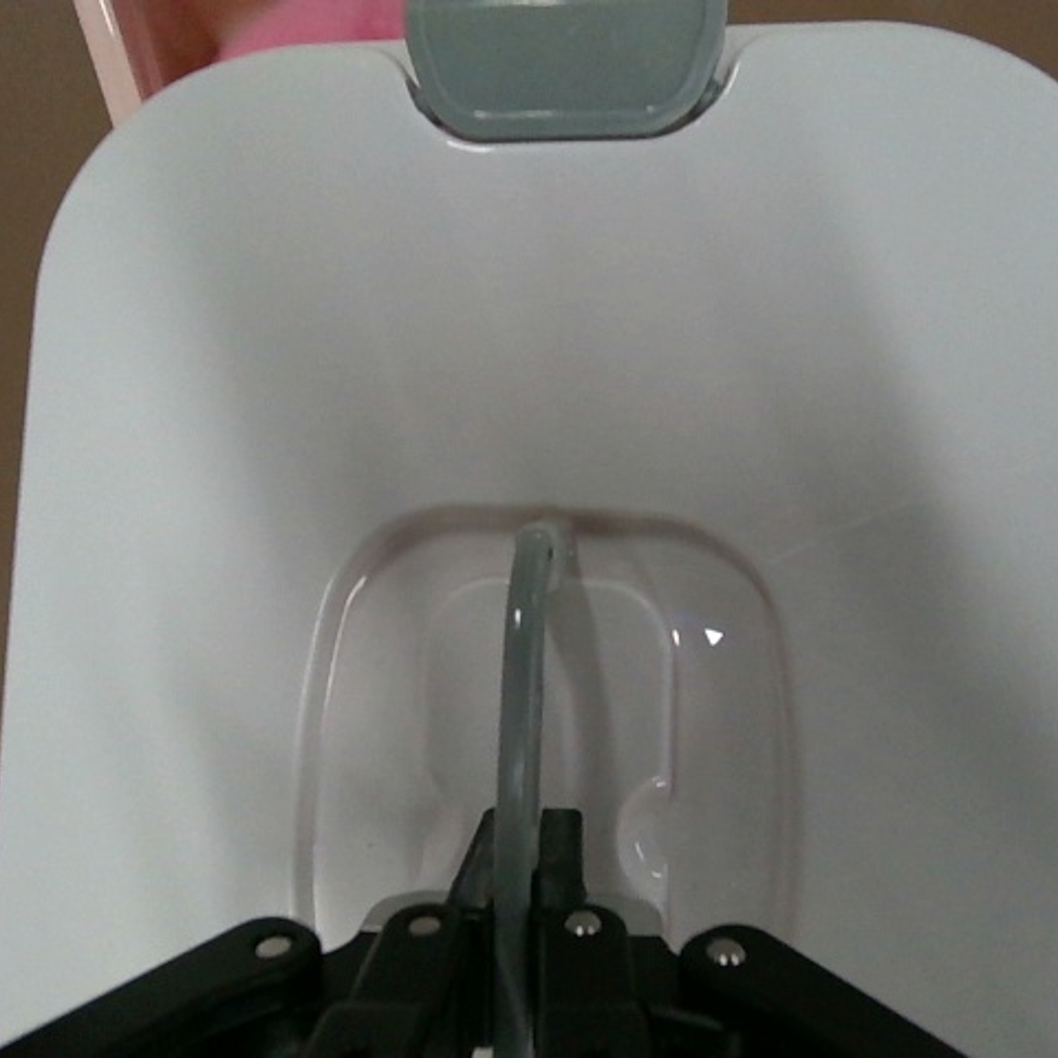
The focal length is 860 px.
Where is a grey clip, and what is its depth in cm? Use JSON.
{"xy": [508, 67], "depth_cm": 16.1}
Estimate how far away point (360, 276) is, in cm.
17.0
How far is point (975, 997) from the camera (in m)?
0.158
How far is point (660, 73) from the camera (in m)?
0.159
